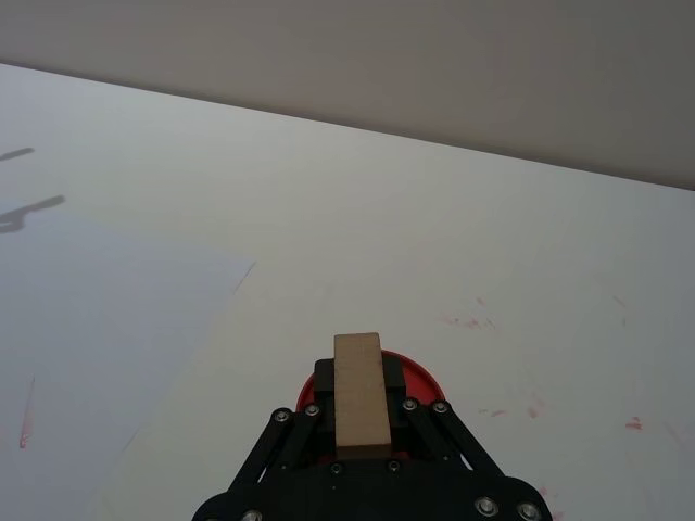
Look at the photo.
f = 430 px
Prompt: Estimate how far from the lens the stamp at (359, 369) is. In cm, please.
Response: approx. 15.4 cm

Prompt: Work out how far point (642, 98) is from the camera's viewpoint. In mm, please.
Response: approx. 297 mm

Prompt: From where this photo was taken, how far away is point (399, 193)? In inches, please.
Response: approx. 12.4 in

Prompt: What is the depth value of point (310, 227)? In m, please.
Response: approx. 0.284 m

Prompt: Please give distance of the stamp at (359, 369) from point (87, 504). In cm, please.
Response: approx. 11.4 cm

